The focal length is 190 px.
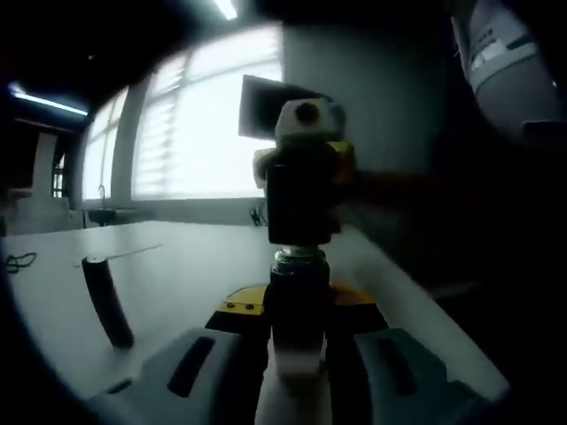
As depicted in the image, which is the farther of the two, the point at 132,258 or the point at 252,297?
the point at 132,258

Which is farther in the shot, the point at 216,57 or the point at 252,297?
the point at 216,57

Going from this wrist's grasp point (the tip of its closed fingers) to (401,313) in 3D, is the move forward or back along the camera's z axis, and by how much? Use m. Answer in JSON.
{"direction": "forward", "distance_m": 0.027}

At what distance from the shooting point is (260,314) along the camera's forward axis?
80mm

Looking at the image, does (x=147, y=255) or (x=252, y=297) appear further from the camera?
(x=147, y=255)

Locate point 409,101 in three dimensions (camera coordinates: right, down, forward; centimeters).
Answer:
(95.6, -83.2, 108.9)

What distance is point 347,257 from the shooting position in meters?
0.380

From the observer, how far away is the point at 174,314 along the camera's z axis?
0.155 metres

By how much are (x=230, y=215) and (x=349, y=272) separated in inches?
48.11

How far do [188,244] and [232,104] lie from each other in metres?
1.328

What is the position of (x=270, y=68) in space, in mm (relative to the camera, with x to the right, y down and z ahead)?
(-163, -1201, 1313)

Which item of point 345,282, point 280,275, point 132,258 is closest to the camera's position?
point 280,275

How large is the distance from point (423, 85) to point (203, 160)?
202.0 cm

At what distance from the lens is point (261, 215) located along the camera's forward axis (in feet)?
3.052

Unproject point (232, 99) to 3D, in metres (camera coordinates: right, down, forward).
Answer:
(-0.488, -0.917, 1.376)

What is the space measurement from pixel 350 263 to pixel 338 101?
1.255 m

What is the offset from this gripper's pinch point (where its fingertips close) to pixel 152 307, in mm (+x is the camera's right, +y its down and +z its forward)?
(-161, 71, 31)

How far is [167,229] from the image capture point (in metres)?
0.734

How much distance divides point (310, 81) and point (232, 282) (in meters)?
1.486

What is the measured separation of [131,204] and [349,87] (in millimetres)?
2470

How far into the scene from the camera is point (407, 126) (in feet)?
3.623

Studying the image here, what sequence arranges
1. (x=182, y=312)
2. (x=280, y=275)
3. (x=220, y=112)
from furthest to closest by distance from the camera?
(x=220, y=112) > (x=182, y=312) > (x=280, y=275)

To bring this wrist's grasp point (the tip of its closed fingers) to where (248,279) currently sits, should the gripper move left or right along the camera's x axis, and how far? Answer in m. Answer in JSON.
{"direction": "left", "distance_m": 0.062}

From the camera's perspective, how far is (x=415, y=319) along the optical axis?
0.134m

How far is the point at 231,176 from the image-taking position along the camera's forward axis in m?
1.378

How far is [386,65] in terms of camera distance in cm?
110.6

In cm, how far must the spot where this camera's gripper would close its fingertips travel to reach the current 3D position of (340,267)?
22.5
